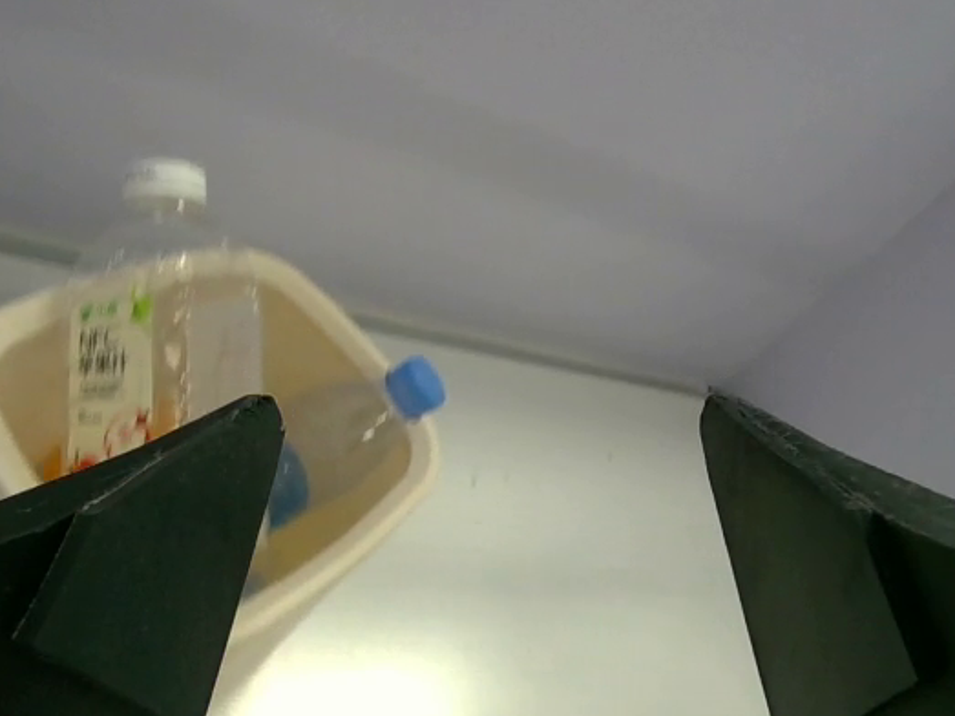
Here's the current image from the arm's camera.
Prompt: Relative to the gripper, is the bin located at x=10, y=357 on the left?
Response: Yes

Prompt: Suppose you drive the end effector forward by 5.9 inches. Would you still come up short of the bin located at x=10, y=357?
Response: No

